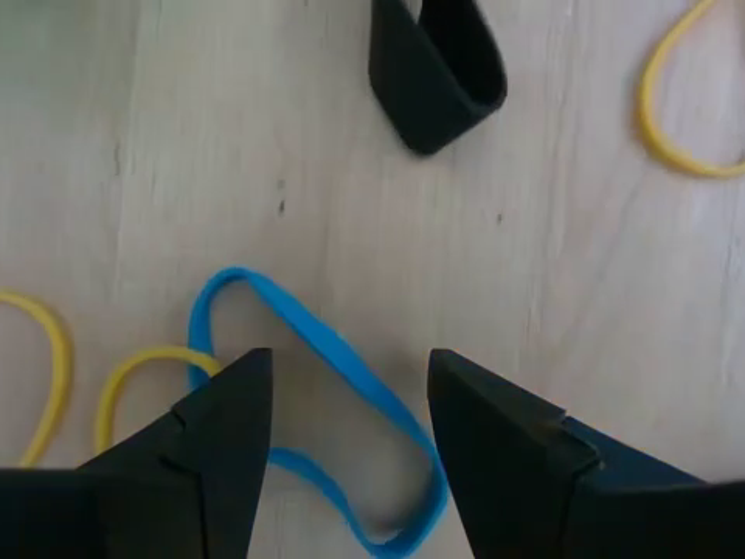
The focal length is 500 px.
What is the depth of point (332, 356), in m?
0.111
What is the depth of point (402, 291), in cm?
11.2
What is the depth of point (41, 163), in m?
0.110
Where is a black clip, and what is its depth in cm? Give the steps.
Position in the image: (438, 69)
Opposite edges: (370, 77), (505, 77)
Size in pixels = 505 - 370 = 135 px
Actual size: about 2.8 cm
Distance from the camera = focal length * actual size / size in pixels = 500 * 2.8 / 135 = 10.4 cm
